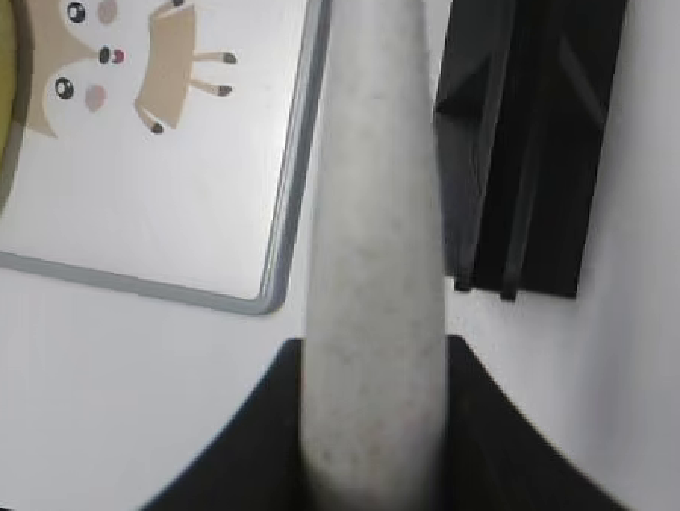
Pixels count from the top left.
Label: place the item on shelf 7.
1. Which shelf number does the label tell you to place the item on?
Shelf 7
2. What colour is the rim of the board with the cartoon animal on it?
Grey
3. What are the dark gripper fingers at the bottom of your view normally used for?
They are used to grasp and hold objects.
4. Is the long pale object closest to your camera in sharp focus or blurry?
Blurry
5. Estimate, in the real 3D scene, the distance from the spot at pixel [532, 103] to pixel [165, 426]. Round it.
A string stretched from the spot at pixel [532, 103] to pixel [165, 426] would measure 25 cm.
